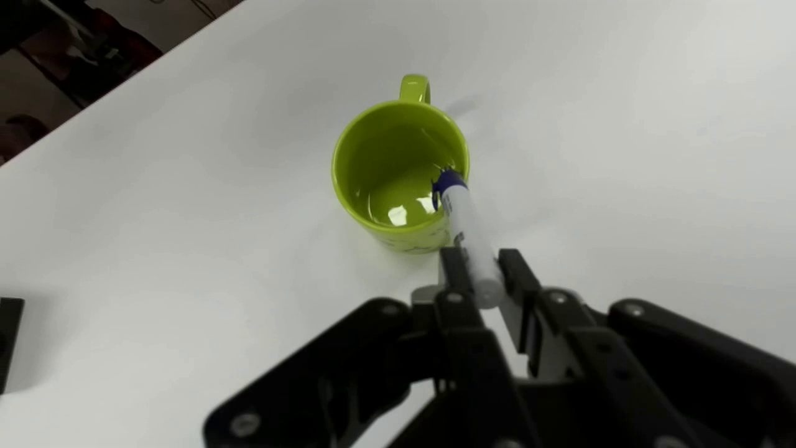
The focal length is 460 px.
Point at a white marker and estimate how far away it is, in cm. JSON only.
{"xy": [485, 272], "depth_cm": 15.6}
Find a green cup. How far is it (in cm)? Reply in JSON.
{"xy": [402, 142], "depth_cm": 31.7}
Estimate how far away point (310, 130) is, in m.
0.393
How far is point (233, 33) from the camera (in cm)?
42.3
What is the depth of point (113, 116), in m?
0.421
